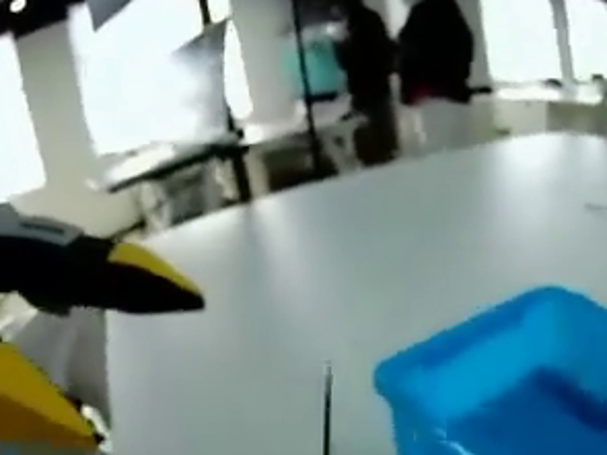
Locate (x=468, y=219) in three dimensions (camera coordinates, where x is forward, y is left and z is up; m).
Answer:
(0.497, -0.195, 0.015)

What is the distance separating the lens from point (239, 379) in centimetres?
28.3

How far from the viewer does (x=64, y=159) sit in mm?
3720

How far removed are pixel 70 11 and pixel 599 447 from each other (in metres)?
4.608

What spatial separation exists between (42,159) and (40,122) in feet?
1.195

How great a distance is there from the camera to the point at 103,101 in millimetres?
3729

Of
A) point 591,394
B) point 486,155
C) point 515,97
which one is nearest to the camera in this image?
point 591,394

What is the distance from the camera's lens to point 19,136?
351.6cm

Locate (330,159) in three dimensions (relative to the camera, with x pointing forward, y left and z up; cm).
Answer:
(249.5, -15.0, 39.3)

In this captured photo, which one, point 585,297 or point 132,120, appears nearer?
point 585,297

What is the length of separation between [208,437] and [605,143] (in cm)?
108.3

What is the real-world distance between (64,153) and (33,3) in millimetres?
1624

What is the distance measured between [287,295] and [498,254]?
0.207 metres

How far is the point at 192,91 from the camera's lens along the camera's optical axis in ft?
3.124

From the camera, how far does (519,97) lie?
2.918 m

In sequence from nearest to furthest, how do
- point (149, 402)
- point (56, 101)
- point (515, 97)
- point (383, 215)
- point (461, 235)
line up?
point (149, 402)
point (461, 235)
point (383, 215)
point (515, 97)
point (56, 101)

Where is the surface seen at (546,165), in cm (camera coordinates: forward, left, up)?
(70.7, -43.6, 13.0)

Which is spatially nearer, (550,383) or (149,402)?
(550,383)

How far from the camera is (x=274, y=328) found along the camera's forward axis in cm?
34.3

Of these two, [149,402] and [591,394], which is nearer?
[591,394]

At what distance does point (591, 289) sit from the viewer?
0.297m

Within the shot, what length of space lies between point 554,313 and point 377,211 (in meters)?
0.391

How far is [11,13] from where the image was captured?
3196 millimetres
